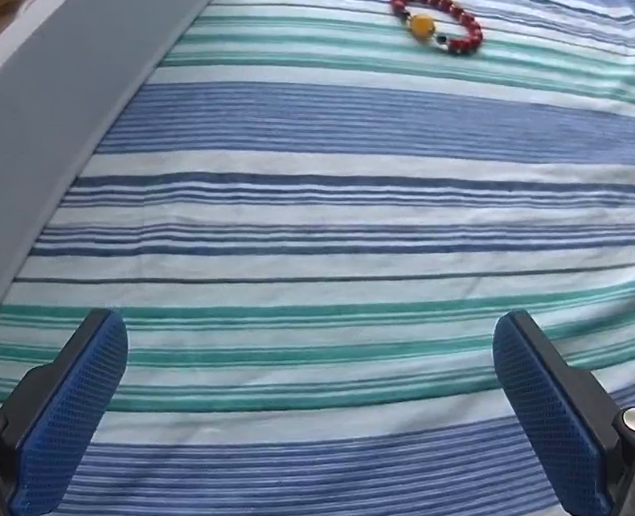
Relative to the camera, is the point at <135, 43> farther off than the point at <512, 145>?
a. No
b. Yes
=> a. No
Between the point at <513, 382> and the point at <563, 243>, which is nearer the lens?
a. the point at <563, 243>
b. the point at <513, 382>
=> b. the point at <513, 382>
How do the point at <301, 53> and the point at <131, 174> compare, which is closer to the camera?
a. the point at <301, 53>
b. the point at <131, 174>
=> b. the point at <131, 174>
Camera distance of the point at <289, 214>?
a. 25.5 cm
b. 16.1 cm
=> a. 25.5 cm
